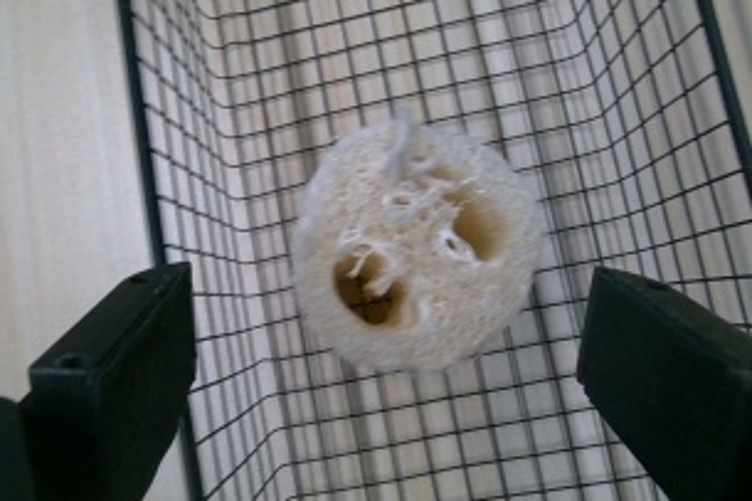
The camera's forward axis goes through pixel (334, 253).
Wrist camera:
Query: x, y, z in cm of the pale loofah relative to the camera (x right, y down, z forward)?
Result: (2.0, -0.5, 12.9)
